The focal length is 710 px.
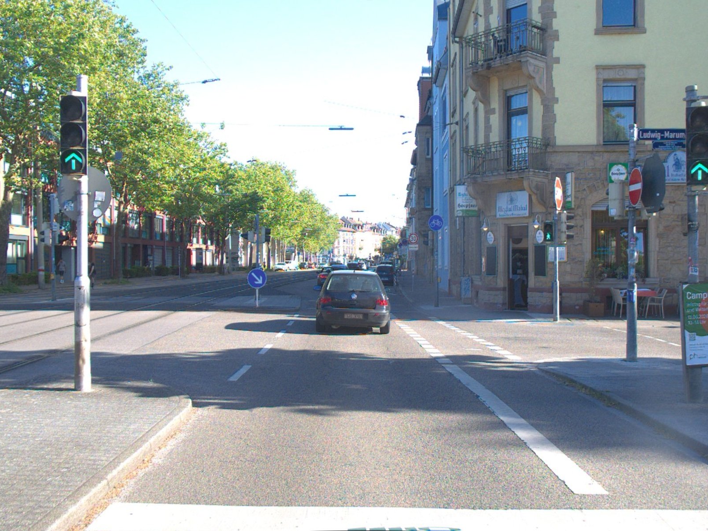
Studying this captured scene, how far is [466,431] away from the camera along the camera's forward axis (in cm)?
671

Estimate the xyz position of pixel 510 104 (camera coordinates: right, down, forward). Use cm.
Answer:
(534, -523, 2422)

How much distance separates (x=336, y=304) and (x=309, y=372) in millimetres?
5409

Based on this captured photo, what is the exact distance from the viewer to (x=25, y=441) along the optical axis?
5732mm

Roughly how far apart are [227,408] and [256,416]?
1.61 ft

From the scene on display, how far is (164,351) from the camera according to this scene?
1242 centimetres

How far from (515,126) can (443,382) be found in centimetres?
1650

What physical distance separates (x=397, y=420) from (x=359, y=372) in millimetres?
3229

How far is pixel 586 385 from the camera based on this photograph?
30.5ft

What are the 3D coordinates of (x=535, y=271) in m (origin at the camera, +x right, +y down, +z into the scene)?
(5.92, 0.18, 23.18)

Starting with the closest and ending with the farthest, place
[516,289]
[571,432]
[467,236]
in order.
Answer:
[571,432], [516,289], [467,236]

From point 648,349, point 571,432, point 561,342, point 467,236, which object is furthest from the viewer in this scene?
point 467,236

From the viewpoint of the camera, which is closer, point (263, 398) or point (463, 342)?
point (263, 398)

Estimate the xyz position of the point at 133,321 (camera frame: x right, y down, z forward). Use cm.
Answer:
(-557, 136, 1819)

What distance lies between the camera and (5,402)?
7103 mm

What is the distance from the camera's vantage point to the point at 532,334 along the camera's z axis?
54.1 ft

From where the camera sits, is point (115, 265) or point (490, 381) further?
point (115, 265)

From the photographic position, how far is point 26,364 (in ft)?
35.4

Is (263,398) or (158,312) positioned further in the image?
(158,312)

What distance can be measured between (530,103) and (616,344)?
35.9 ft

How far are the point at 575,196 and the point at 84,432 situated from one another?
19.4 meters

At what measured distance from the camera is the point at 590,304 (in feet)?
70.9

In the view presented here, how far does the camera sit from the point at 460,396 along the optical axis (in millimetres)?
8445
